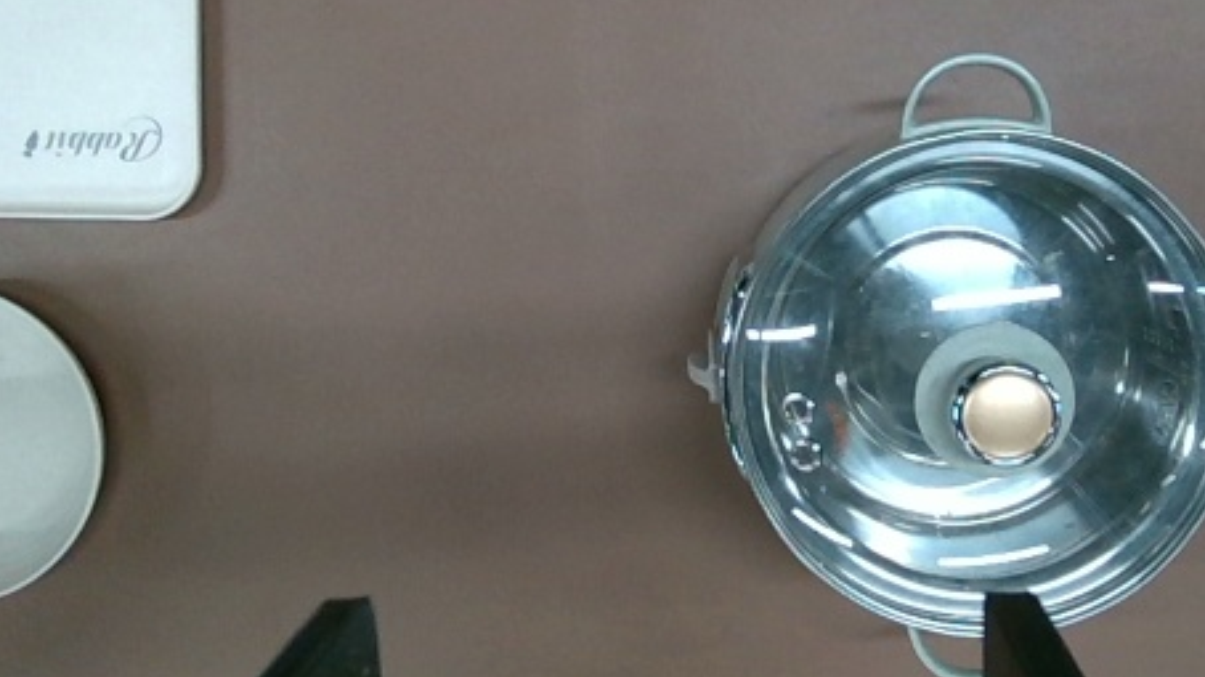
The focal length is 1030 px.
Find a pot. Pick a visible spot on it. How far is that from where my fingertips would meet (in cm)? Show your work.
Where the fingertips would meet: pixel (682, 611), depth ≈ 16.4 cm
Pot: pixel (970, 367), depth ≈ 44.5 cm
Ahead = object depth - fingertip depth = 44.5 - 16.4 = 28.1 cm
Right of the fingertips ≈ 10.6 cm
Down from the fingertips ≈ -0.4 cm
Distance = √(ahead² + right² + down²) = √(28.1² + 10.6² + (-0.4)²) = 30.0 cm
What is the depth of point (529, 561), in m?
0.630
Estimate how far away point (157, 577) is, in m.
0.640
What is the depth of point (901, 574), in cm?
51.3
